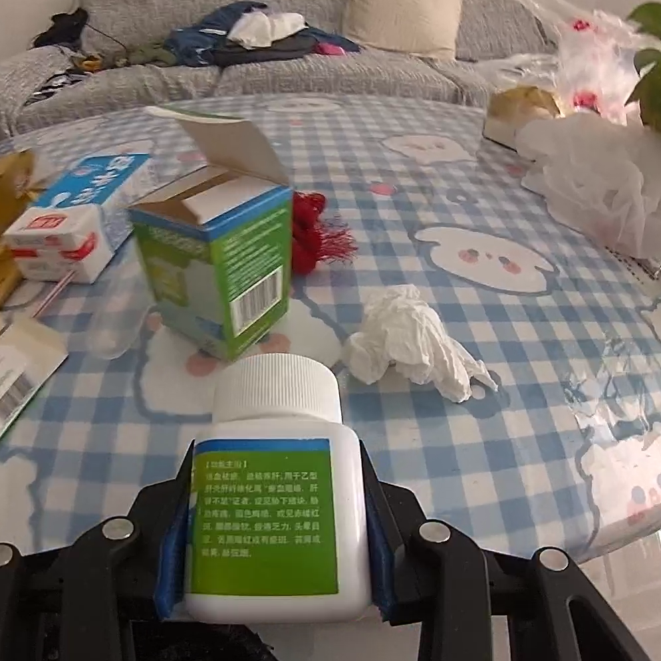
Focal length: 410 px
range the green box at (213, 235) to the white pill bottle at (276, 550) - 4 inches
range to the green box at (213, 235) - 6 inches
the white pill bottle z distance from camera - 3 inches
